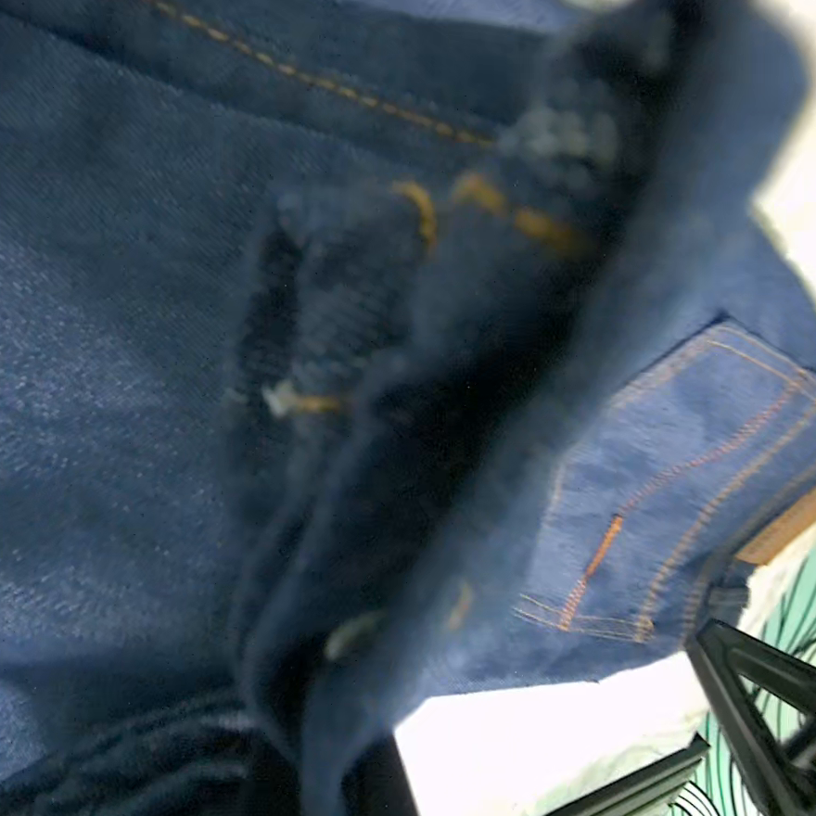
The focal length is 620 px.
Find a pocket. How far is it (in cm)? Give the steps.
Position in the image: (678, 472)
Edge pixels: (550, 628), (786, 355)
Span in pixels = √((786 - 550)² + (628 - 355)²) = 361 px
Real span ≈ 15.6 cm
Distance from the camera = focal length · real span / span in pixels = 620 · 15.6 / 361 = 26.8 cm
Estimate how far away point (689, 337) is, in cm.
24.3
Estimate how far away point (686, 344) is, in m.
0.242
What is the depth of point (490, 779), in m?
0.372
